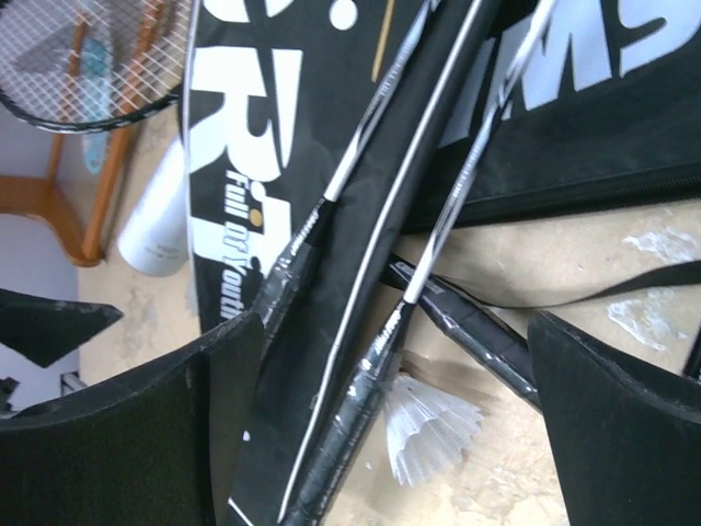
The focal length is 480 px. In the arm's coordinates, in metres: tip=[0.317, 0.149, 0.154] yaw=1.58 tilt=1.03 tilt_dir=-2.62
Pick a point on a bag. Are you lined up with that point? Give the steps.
Bag: pixel (624, 134)
Where the gripper would land, going straight down: (563, 288)
Gap right in the picture ≈ 0.033 m
Gap up in the picture ≈ 0.078 m
Picture right, in the arm's axes = (cos(yaw), sin(yaw)) = (cos(1.58), sin(1.58)) = (-0.009, 1.000)
Picture up, in the arm's axes = (-sin(yaw), cos(yaw)) = (-1.000, -0.009)
Move = gap right · picture right + gap up · picture up = 0.033 · (-0.009, 1.000) + 0.078 · (-1.000, -0.009) = (-0.078, 0.032) m
New position = tip + move = (0.317, 0.149) + (-0.078, 0.032) = (0.239, 0.181) m
Distance to move = √((-0.078)² + 0.032²) = 0.084 m
Lined up (within 0.02 m)? 0.084 ≥ 0.02, so no
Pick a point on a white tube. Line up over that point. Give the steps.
White tube: pixel (153, 236)
Where the gripper would land, going straight down: (563, 288)
Gap right in the picture ≈ -0.345 m
Gap up in the picture ≈ 0.033 m
Picture right, in the arm's axes = (cos(yaw), sin(yaw)) = (cos(1.58), sin(1.58)) = (-0.009, 1.000)
Picture up, in the arm's axes = (-sin(yaw), cos(yaw)) = (-1.000, -0.009)
Move = gap right · picture right + gap up · picture up = -0.345 · (-0.009, 1.000) + 0.033 · (-1.000, -0.009) = (-0.030, -0.345) m
New position = tip + move = (0.317, 0.149) + (-0.030, -0.345) = (0.287, -0.196) m
Distance to move = √((-0.030)² + (-0.345)²) = 0.346 m
Lined up before moving (within 0.02 m)? 0.346 ≥ 0.02, so no
